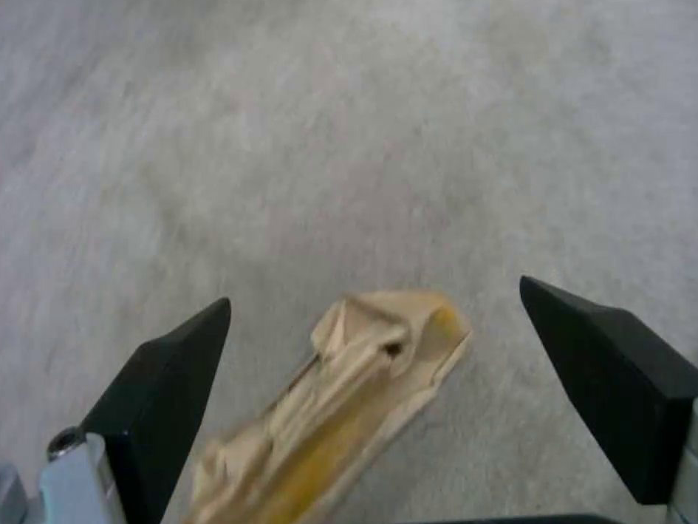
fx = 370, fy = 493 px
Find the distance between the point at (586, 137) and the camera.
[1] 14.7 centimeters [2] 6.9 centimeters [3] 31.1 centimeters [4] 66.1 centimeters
3
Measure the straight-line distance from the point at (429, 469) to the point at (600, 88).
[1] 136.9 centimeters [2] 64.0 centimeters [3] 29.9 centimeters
3
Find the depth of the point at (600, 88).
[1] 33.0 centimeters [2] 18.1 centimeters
1
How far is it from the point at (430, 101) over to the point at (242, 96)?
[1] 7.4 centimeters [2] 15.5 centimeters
2
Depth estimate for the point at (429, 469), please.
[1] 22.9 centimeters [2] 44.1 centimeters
1
